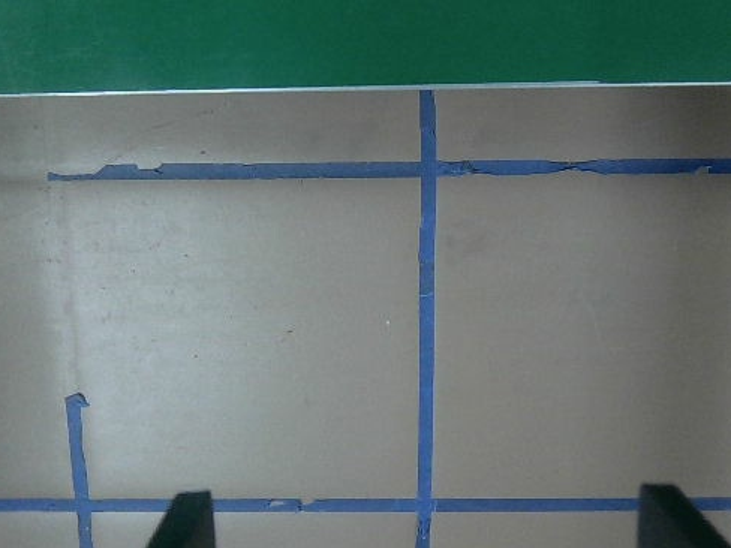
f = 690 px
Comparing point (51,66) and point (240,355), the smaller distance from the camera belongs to point (51,66).
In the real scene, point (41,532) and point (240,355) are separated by 20.4 cm, point to point.
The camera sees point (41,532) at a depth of 51.5 cm.
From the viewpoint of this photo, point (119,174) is 45.6 cm away.
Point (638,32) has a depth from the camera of 35.9 cm.
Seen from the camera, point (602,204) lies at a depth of 45.3 cm.
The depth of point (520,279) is 46.6 cm.
